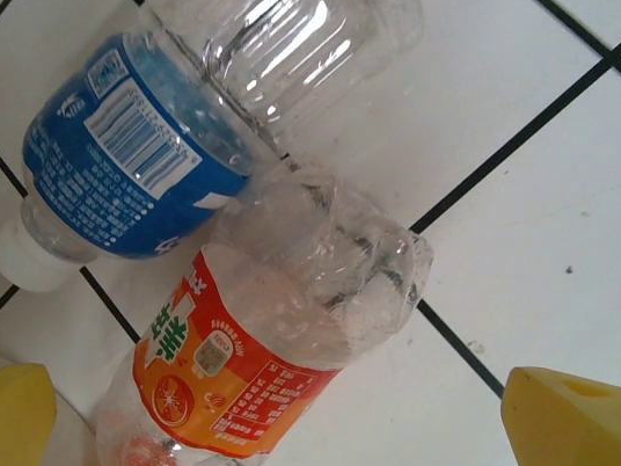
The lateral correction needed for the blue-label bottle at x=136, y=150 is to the left.
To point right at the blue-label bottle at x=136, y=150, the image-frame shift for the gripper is up.
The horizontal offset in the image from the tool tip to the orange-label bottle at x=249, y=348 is 0.007 meters left.
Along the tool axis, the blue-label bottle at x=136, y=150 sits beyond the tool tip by 0.051 meters.
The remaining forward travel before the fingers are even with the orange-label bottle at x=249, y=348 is 0.026 meters.
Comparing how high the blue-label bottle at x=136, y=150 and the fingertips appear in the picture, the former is higher.
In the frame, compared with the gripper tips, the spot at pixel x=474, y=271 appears higher.
